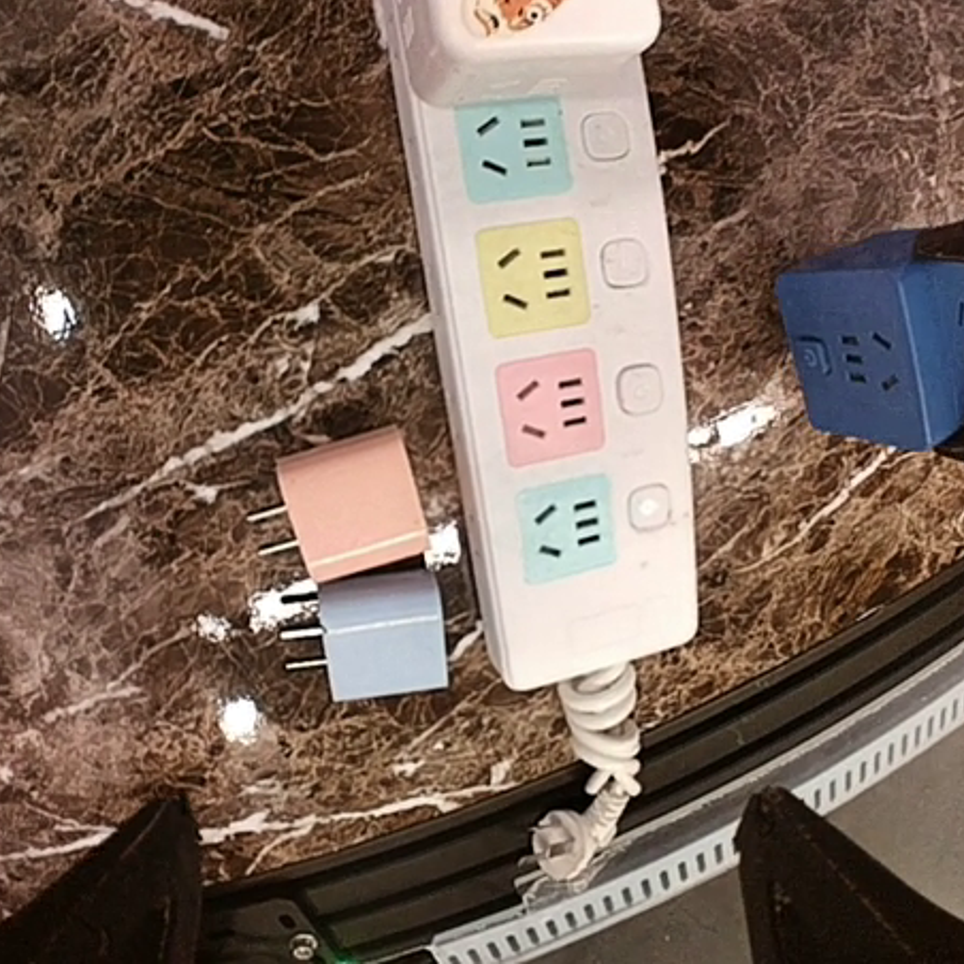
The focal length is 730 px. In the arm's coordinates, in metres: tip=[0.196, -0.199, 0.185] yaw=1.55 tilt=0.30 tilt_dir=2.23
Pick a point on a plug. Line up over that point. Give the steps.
Plug: pixel (378, 628)
Spot straight below the gripper: (366, 524)
Gap right in the image ≈ 0.002 m
Gap up in the image ≈ -0.037 m
Image right, in the arm's axes = (cos(yaw), sin(yaw)) = (cos(1.55), sin(1.55)) = (0.021, 1.000)
Image up, in the arm's axes = (-sin(yaw), cos(yaw)) = (-1.000, 0.021)
Move = gap right × image right + gap up × image up = 0.002 × (0.021, 1.000) + (-0.037) × (-1.000, 0.021) = (0.037, 0.001) m
Goal = tip + move = (0.196, -0.199) + (0.037, 0.001) = (0.233, -0.198) m
Distance to move = √(0.037² + 0.001²) = 0.037 m
Already lined up (within 0.02 m)? 0.037 ≥ 0.02, so no
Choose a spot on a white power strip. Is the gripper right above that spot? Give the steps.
White power strip: pixel (538, 205)
Spot straight below the gripper: (366, 524)
Gap right in the image ≈ 0.056 m
Gap up in the image ≈ 0.099 m
Image right, in the arm's axes = (cos(yaw), sin(yaw)) = (cos(1.55), sin(1.55)) = (0.021, 1.000)
Image up, in the arm's axes = (-sin(yaw), cos(yaw)) = (-1.000, 0.021)
Move = gap right × image right + gap up × image up = 0.056 × (0.021, 1.000) + 0.099 × (-1.000, 0.021) = (-0.098, 0.058) m
Goal = tip + move = (0.196, -0.199) + (-0.098, 0.058) = (0.098, -0.141) m
Distance to move = √((-0.098)² + 0.058²) = 0.114 m
Lined up (within 0.02 m)? 0.114 ≥ 0.02, so no
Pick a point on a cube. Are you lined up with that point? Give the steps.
Cube: pixel (903, 340)
Spot straight below the gripper: (366, 524)
Gap right in the image ≈ 0.149 m
Gap up in the image ≈ 0.061 m
Image right, in the arm's axes = (cos(yaw), sin(yaw)) = (cos(1.55), sin(1.55)) = (0.021, 1.000)
Image up, in the arm's axes = (-sin(yaw), cos(yaw)) = (-1.000, 0.021)
Move = gap right × image right + gap up × image up = 0.149 × (0.021, 1.000) + 0.061 × (-1.000, 0.021) = (-0.058, 0.150) m
Goal = tip + move = (0.196, -0.199) + (-0.058, 0.150) = (0.138, -0.049) m
Distance to move = √((-0.058)² + 0.150²) = 0.161 m
Lined up (within 0.02 m)? 0.161 ≥ 0.02, so no
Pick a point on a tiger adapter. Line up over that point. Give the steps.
Tiger adapter: pixel (506, 20)
Spot straight below the gripper: (366, 524)
Gap right in the image ≈ 0.030 m
Gap up in the image ≈ 0.137 m
Image right, in the arm's axes = (cos(yaw), sin(yaw)) = (cos(1.55), sin(1.55)) = (0.021, 1.000)
Image up, in the arm's axes = (-sin(yaw), cos(yaw)) = (-1.000, 0.021)
Move = gap right × image right + gap up × image up = 0.030 × (0.021, 1.000) + 0.137 × (-1.000, 0.021) = (-0.136, 0.033) m
Goal = tip + move = (0.196, -0.199) + (-0.136, 0.033) = (0.060, -0.166) m
Distance to move = √((-0.136)² + 0.033²) = 0.140 m
Already lined up (within 0.02 m)? 0.140 ≥ 0.02, so no
